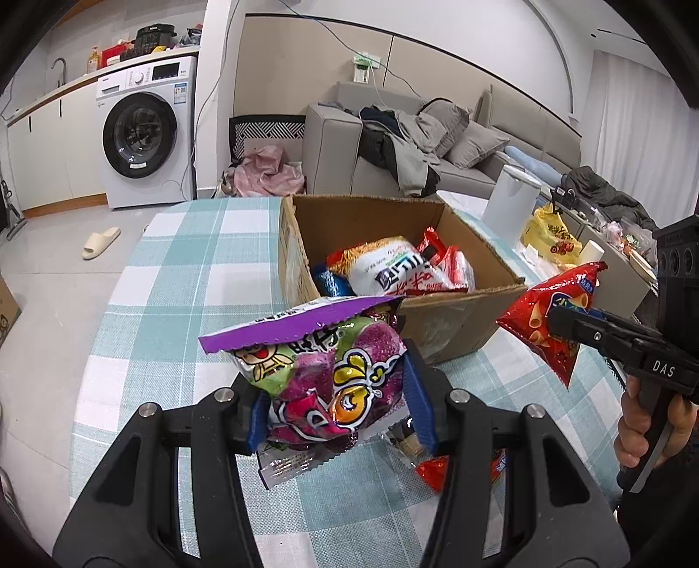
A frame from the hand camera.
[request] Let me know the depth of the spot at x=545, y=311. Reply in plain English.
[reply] Approximately 14.0 centimetres.
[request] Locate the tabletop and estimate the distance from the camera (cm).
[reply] x=184, y=262, 31.1 centimetres
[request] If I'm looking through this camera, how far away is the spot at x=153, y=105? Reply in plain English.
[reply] I'd estimate 89.5 centimetres.
